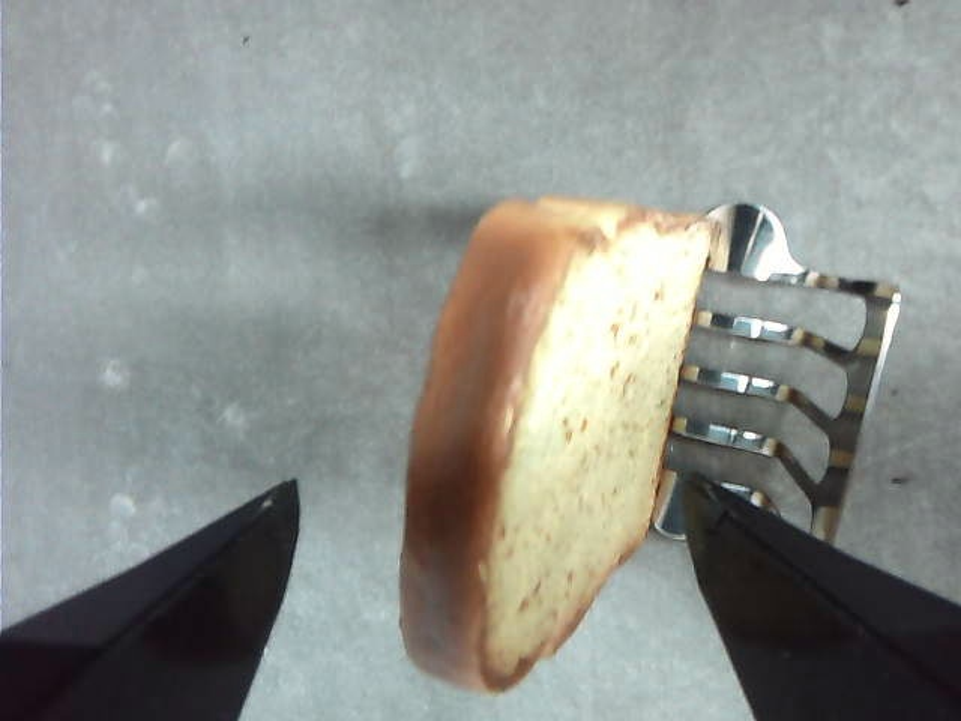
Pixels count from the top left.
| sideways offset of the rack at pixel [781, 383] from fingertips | 9.7 cm right |
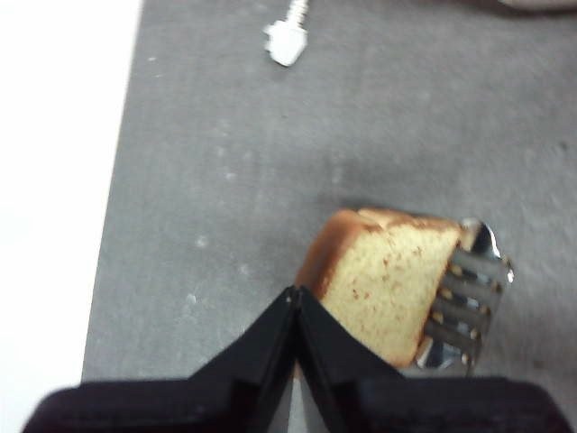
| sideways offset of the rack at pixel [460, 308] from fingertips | 12.0 cm right |
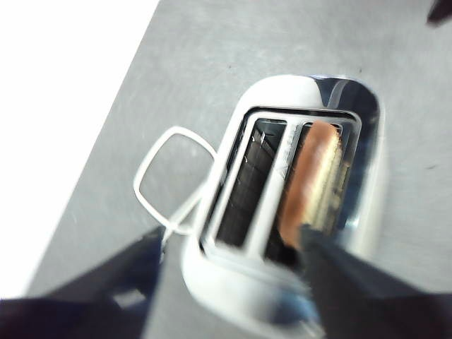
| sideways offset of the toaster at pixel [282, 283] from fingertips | 1.3 cm right |
